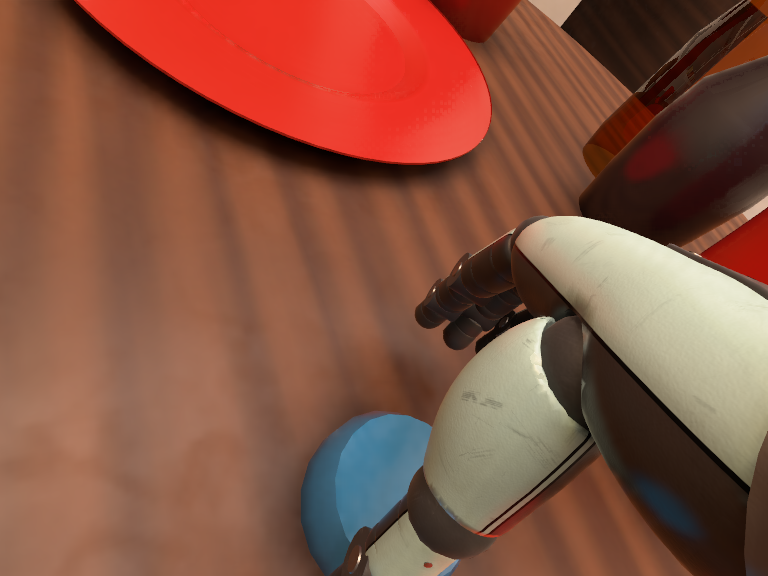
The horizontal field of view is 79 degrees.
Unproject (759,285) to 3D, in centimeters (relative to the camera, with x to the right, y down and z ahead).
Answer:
(5.8, 0.0, 7.2)

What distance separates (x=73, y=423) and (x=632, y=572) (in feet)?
0.855

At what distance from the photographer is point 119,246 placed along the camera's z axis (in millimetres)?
198

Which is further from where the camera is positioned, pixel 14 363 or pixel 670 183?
pixel 670 183

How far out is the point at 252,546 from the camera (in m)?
0.161

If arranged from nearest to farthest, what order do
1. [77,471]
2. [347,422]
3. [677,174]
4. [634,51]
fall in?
[77,471] < [347,422] < [677,174] < [634,51]

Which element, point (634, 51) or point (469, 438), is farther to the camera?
point (634, 51)

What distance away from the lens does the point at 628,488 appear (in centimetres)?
6.7

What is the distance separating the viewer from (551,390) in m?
0.083

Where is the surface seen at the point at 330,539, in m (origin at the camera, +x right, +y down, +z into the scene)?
(-0.018, 0.086, 0.159)

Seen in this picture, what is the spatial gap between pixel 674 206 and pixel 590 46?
56.33 inches

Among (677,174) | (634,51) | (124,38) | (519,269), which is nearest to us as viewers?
(519,269)

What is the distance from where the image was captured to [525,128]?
1.561 ft

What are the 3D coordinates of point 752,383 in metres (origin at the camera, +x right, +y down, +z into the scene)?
(0.044, 0.011, 0.055)

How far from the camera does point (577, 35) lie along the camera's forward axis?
5.098ft

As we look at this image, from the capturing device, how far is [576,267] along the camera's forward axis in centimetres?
9.4

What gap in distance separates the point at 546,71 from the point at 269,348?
1.891ft

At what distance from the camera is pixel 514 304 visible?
19.6cm

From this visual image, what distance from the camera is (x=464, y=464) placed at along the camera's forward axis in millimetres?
93

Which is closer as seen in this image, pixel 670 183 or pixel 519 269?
pixel 519 269

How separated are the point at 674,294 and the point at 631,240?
2.6cm

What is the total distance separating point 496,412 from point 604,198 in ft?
1.236

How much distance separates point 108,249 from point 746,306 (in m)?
0.211
